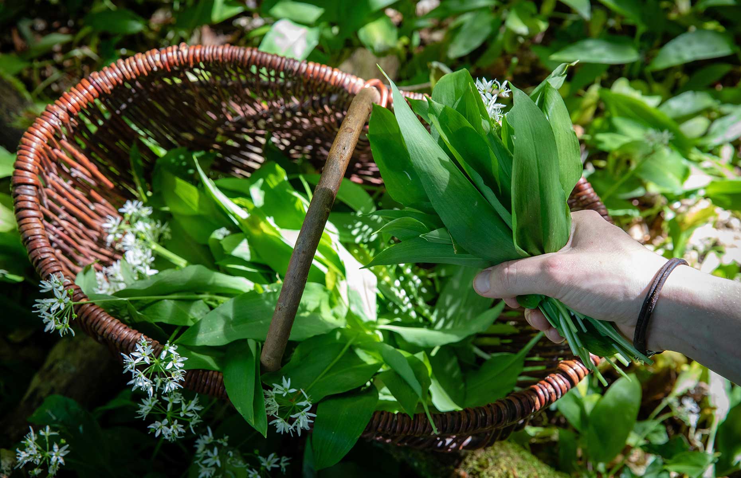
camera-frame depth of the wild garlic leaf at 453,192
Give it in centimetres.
39.8 centimeters

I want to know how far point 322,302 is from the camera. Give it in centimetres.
52.3 centimeters

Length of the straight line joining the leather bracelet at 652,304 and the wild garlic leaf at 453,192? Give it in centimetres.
14.0 centimeters

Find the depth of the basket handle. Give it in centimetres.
42.4 centimeters

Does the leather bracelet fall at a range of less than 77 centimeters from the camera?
Yes

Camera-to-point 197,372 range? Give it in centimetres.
45.1 centimeters

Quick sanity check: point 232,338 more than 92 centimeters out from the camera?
No

